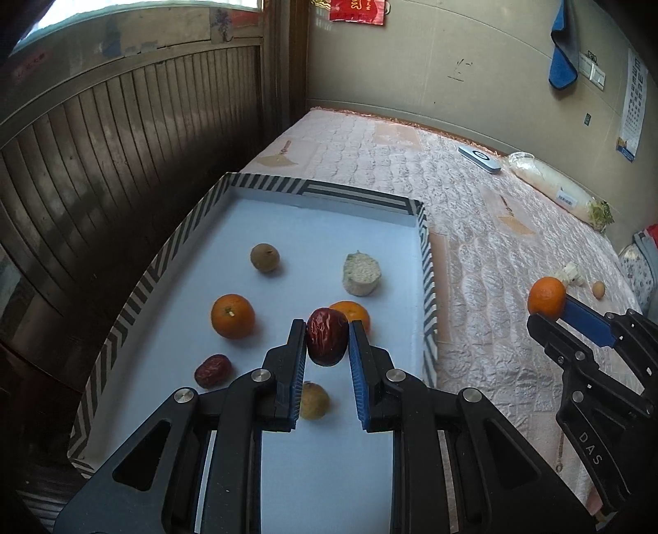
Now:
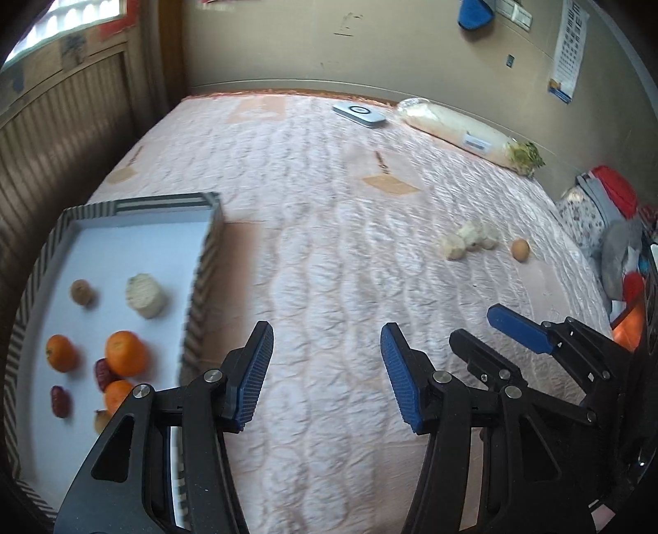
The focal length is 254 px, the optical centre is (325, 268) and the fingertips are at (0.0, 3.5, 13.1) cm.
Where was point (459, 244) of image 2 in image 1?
[566, 277]
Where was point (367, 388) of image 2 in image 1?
[527, 367]
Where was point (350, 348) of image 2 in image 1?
[515, 339]
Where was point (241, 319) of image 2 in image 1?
[446, 308]
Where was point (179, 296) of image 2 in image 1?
[391, 282]
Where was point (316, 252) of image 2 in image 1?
[484, 267]
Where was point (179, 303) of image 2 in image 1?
[393, 288]
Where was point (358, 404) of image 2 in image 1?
[522, 379]
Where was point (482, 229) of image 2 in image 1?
[577, 269]
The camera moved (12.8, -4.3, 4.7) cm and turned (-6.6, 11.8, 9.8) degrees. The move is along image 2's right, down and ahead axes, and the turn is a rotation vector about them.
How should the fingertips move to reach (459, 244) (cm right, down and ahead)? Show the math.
In image 1: (566, 277)
Lens distortion: too large to triangulate
Depth by eye: about 23.6 cm
Right of the camera: about 13.8 cm
Down from the camera: about -2.5 cm
Offset = (right, down, depth) - fingertips = (13.8, -2.5, 23.6) - (0.0, 3.5, 13.1) = (13.8, -6.0, 10.5) cm
If I closed now, would that point be between the fingertips? no
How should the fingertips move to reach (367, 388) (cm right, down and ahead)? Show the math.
In image 1: (527, 367)
Lens distortion: too large to triangulate
Depth by eye: about 16.2 cm
Right of the camera: about 2.9 cm
Down from the camera: about 8.4 cm
Offset = (right, down, depth) - fingertips = (2.9, 8.4, 16.2) - (0.0, 3.5, 13.1) = (2.9, 4.9, 3.1) cm
If I closed now, would that point be between the fingertips? no
